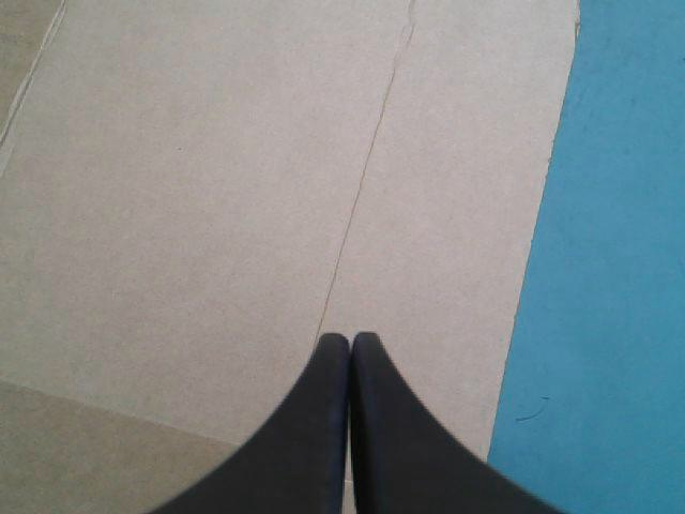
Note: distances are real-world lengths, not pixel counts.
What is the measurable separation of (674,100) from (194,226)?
29.0cm

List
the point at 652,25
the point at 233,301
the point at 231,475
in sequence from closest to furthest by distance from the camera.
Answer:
the point at 231,475 → the point at 233,301 → the point at 652,25

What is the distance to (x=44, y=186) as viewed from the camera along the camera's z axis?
28.4cm

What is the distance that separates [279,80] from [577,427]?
0.248 meters

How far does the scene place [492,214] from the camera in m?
0.297

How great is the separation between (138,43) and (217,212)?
109mm

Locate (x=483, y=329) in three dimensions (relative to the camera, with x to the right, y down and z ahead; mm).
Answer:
(76, 52, 285)

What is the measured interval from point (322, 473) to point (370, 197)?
233 mm

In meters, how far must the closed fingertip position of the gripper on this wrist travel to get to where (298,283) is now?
0.163

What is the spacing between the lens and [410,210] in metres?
0.294

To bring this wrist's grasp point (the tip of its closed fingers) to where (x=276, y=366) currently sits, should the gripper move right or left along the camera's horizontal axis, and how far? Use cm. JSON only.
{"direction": "left", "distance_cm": 3.5}

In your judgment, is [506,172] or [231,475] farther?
[506,172]

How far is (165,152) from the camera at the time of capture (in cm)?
29.2

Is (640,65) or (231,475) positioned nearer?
(231,475)

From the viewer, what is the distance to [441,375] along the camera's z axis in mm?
279

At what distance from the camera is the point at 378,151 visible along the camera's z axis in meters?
0.300

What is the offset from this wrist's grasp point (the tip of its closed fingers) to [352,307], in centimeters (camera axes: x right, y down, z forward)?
(0.5, 0.8, 16.0)

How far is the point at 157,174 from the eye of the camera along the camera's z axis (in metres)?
0.289

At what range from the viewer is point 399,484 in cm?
6.5

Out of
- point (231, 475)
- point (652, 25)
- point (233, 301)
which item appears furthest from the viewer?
point (652, 25)

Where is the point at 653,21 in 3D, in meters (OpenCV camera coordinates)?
(0.191, -0.129, 0.327)

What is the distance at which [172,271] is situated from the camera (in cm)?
28.0

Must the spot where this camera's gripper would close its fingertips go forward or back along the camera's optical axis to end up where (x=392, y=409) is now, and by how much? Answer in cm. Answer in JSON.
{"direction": "back", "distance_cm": 3.7}

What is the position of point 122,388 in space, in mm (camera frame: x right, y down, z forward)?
(-110, 78, 267)

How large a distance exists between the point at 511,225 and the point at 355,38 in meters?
0.141

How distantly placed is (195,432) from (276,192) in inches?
5.12

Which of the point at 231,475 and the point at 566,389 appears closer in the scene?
the point at 231,475
